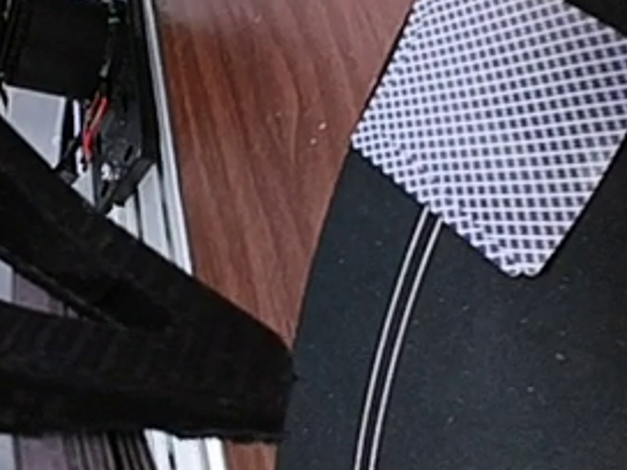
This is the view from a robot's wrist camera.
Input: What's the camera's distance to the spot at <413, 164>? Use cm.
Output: 23.0 cm or so.
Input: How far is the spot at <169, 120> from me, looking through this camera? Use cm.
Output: The spot at <169, 120> sits about 39.1 cm away.
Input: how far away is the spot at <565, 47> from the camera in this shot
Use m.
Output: Approximately 0.187 m.
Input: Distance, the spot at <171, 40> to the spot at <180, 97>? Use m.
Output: Best guess: 0.041 m.
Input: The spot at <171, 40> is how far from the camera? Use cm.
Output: The camera is 40.3 cm from the spot at <171, 40>.
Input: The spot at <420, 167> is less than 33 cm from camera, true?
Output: Yes.
